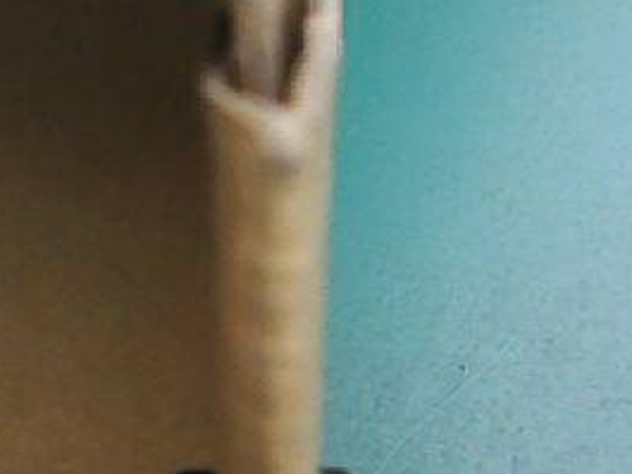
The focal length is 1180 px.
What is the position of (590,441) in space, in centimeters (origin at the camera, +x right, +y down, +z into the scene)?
(9.9, 7.5, 43.4)

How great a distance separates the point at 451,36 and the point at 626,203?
10.8cm

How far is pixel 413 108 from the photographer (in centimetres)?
50.7

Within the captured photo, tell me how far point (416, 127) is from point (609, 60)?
0.283ft

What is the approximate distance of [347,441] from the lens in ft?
1.455

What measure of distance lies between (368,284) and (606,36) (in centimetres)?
15.3

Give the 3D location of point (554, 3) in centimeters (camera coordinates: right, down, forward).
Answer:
(10.4, -10.2, 52.6)

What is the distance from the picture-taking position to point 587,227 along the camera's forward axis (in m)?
0.474

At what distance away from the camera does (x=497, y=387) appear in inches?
17.62

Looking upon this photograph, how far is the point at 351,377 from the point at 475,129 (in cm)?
12.1

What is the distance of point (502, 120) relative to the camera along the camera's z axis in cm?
50.1

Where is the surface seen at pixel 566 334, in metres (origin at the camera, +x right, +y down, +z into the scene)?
(0.095, 0.037, 0.454)

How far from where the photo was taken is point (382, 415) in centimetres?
44.7

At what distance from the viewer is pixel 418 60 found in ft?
1.702

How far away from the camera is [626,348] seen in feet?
1.473

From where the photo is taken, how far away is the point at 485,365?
452 millimetres

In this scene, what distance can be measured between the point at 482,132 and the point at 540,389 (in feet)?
0.378
